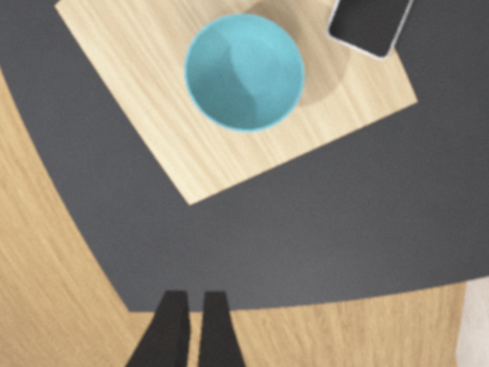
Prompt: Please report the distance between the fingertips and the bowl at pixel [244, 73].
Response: 314mm

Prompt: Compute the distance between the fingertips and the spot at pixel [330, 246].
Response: 392mm

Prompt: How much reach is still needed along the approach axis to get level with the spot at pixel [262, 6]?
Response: 306mm

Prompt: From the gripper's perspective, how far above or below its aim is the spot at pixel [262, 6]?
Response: up by 93mm

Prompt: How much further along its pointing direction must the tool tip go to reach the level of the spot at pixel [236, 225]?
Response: 339mm

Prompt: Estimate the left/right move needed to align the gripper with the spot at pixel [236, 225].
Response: right by 14mm

